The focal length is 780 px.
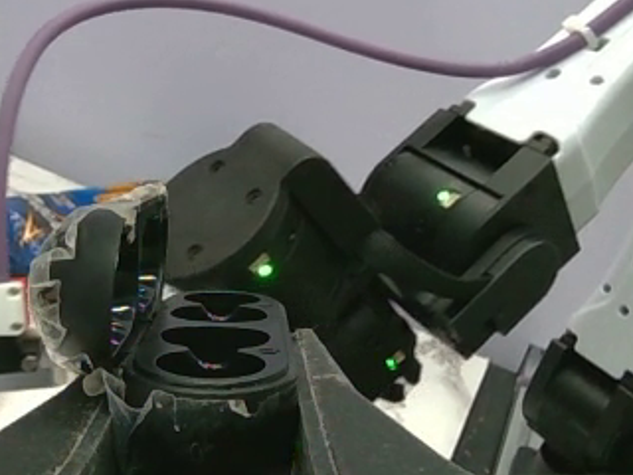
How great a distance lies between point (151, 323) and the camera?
0.12m

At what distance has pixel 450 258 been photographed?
0.996 feet

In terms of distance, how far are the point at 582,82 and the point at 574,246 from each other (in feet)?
0.22

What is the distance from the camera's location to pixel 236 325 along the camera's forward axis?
12.7cm

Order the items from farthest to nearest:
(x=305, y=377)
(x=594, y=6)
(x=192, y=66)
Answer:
(x=192, y=66) → (x=594, y=6) → (x=305, y=377)

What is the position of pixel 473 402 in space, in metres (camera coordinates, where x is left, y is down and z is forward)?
(-0.139, 0.147, 0.701)

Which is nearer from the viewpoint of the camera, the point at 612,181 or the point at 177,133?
the point at 612,181

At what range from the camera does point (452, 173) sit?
32.4cm

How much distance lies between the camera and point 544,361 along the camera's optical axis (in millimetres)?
503

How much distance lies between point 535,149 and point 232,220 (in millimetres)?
130

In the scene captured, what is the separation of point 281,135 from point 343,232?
4.1cm

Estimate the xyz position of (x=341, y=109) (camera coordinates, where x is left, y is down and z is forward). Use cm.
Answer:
(-2.5, -13.5, 82.8)

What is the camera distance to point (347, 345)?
297mm

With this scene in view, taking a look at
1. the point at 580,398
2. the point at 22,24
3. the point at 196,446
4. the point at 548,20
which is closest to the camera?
the point at 196,446

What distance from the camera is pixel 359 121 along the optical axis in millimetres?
825

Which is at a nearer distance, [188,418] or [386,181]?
[188,418]

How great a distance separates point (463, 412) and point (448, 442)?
56mm

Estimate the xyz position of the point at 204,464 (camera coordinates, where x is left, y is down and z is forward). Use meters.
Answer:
(0.012, 0.025, 0.083)

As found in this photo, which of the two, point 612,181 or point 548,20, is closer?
point 612,181

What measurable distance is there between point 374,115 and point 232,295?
2.281 ft

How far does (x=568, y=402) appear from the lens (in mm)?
484

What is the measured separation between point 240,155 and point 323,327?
68mm

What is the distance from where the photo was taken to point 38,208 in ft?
2.35
